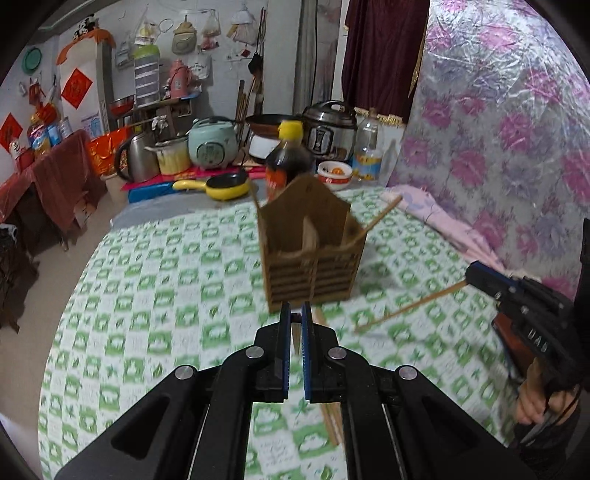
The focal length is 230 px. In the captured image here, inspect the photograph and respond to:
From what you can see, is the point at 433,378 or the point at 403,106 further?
the point at 403,106

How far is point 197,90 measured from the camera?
1.573m

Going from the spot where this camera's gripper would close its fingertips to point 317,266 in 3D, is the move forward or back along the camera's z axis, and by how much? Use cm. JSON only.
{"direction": "forward", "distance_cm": 18.6}

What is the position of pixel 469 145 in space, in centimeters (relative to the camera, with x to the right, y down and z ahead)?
(47.4, -29.1, 43.5)

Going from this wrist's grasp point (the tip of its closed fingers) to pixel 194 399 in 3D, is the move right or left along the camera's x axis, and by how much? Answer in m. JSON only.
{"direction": "left", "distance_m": 0.030}

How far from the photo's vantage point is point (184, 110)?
5.153ft

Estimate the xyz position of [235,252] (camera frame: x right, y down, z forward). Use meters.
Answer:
(-0.128, 0.001, 0.467)

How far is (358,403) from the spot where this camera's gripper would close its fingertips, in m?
0.082

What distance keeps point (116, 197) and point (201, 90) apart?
1301mm

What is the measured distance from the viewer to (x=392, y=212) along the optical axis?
2.076ft

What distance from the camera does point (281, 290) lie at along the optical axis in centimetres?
32.8

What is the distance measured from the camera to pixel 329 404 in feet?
0.778

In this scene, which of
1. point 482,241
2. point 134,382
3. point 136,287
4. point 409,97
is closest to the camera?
point 134,382

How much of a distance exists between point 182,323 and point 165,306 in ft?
0.177

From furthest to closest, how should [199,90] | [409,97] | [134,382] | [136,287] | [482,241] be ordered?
[199,90] > [409,97] > [482,241] > [136,287] > [134,382]

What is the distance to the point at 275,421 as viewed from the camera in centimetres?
22.0

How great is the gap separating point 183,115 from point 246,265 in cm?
193.7

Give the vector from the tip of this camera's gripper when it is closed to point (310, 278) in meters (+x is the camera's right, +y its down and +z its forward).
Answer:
(0.021, 0.004, 0.198)

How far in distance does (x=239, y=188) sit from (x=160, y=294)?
0.417 m

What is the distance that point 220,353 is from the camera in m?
0.289

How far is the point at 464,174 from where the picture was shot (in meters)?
0.486

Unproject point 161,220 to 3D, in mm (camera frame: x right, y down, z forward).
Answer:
(-388, -92, 570)

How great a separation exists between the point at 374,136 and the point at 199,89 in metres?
1.858

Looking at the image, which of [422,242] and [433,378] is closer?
[433,378]

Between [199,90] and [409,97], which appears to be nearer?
[409,97]

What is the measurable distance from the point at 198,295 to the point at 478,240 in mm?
677

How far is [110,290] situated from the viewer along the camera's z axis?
13.81 inches
